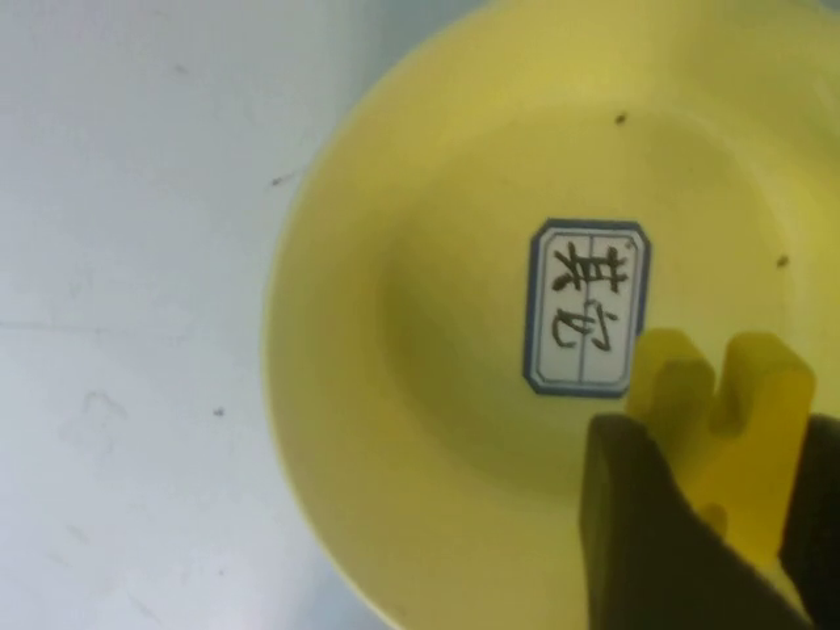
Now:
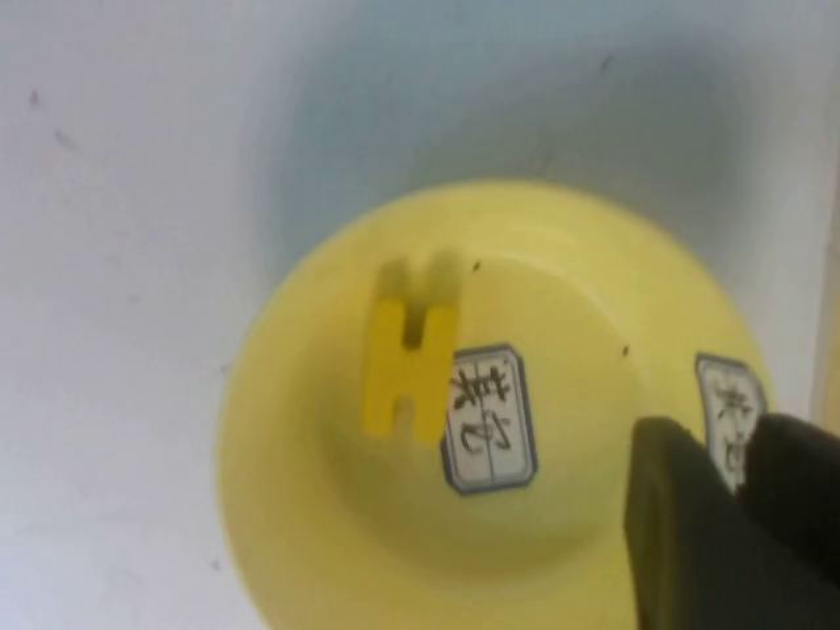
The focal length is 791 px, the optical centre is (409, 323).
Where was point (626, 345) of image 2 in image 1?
[785, 256]
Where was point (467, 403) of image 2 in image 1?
[570, 286]
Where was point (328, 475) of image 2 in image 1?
[389, 341]
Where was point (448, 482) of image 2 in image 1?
[524, 374]
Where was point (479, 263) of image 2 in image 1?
[626, 114]
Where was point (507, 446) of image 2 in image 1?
[606, 347]
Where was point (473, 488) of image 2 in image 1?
[553, 388]
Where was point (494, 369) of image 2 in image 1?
[612, 251]
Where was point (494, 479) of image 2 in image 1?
[581, 382]
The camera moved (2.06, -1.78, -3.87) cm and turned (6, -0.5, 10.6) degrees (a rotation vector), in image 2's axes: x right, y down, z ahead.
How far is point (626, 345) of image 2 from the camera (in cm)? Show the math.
Same point in image 1: (785, 256)
Lens distortion: small
With the camera's turn undone = (785, 256) rotated by (-6, 0.5, -10.6) degrees = (779, 270)
Disparity in x = 779 − 626 = 153 px
Pixels from centre = 779 − 409 = 370 px
Depth = (focal length × move right − pixels from centre × move ahead) ÷ disparity = (791 × 2.06 − 370 × (-3.87)) ÷ 153 = (1629.46 − (-1431.9)) ÷ 153 = 3061.36 ÷ 153 = 20.0 cm
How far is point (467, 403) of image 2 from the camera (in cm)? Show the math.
Same point in image 1: (570, 286)
Lens distortion: small
With the camera's turn undone = (570, 286) rotated by (-6, 0.5, -10.6) degrees = (575, 339)
Disparity in x = 575 − 467 = 108 px
Pixels from centre = 575 − 409 = 166 px
Depth = (focal length × move right − pixels from centre × move ahead) ÷ disparity = (791 × 2.06 − 166 × (-3.87)) ÷ 108 = (1629.46 − (-642.42)) ÷ 108 = 2271.88 ÷ 108 = 21.0 cm
